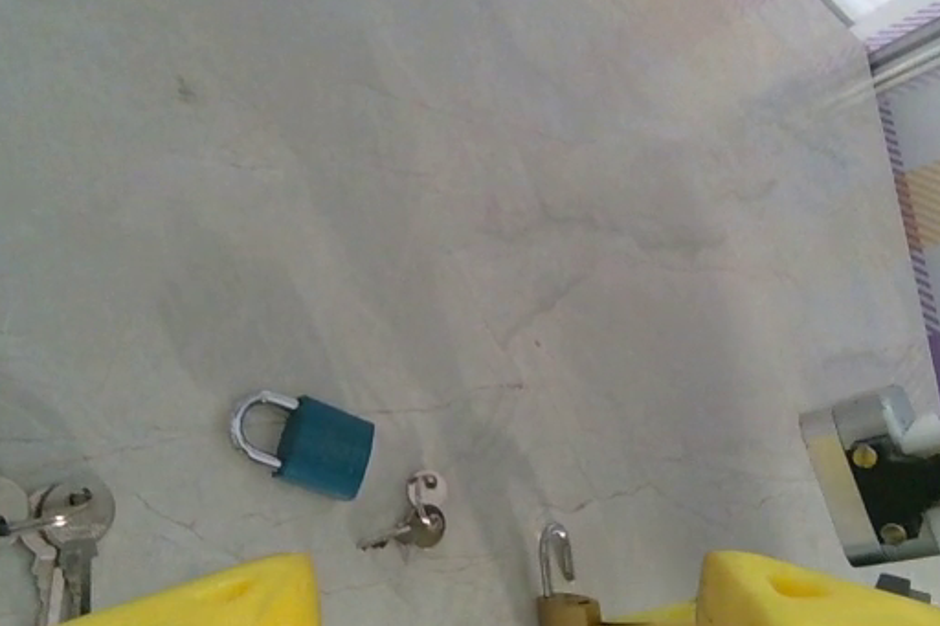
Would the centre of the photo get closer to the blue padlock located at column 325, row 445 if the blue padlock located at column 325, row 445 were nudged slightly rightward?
Yes.
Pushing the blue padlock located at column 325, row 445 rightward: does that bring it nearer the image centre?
Yes.
